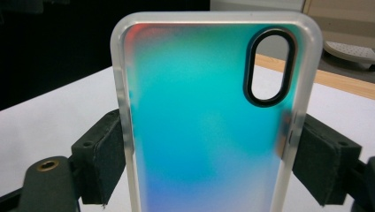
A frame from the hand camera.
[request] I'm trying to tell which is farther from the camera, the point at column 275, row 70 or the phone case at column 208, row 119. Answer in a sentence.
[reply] The point at column 275, row 70 is further away.
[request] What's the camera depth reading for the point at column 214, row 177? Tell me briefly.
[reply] 8.7 centimetres from the camera.
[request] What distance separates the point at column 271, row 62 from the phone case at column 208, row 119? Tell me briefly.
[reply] Around 46.0 centimetres.
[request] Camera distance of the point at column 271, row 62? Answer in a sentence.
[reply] It's roughly 47.3 centimetres from the lens.
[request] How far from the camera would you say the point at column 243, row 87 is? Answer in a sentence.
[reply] The depth is 6.9 centimetres.
